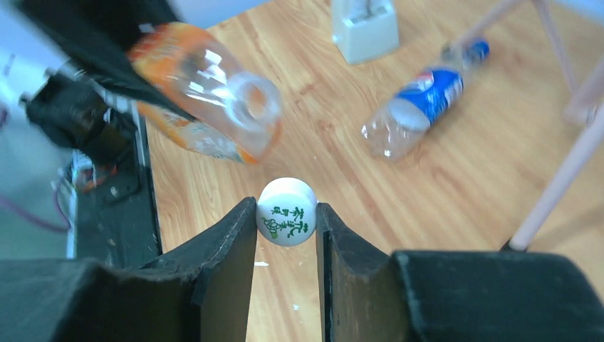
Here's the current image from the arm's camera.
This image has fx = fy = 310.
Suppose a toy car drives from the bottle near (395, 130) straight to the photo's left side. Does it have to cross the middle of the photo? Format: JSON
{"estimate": "yes"}
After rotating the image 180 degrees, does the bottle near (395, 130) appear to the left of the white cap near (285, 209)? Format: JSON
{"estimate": "yes"}
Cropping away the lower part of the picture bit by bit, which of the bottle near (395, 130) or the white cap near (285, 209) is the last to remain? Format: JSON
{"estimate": "the bottle"}
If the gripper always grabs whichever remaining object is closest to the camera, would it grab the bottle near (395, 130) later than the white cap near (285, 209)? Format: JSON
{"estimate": "yes"}
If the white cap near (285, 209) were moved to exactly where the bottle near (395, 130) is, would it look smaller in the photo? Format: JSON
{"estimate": "yes"}
